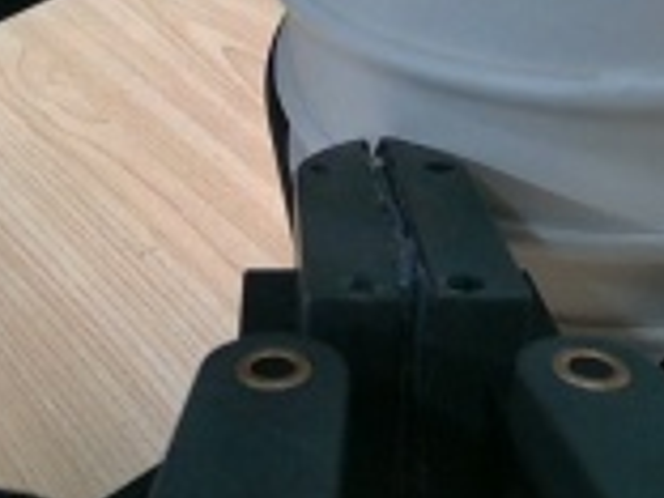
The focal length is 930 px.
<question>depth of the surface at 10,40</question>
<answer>39.6 centimeters</answer>
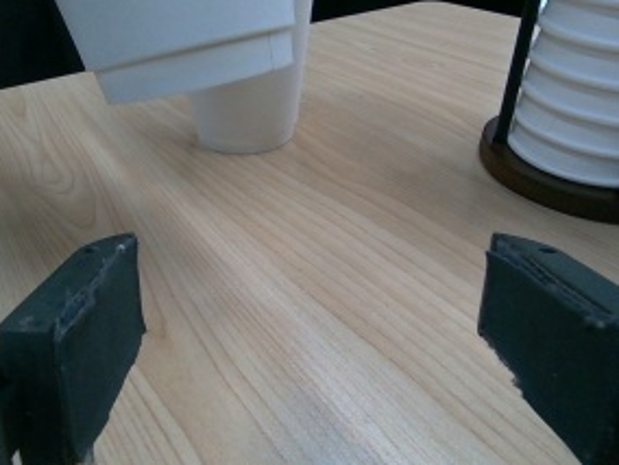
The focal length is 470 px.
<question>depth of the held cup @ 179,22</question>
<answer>11.4 centimeters</answer>
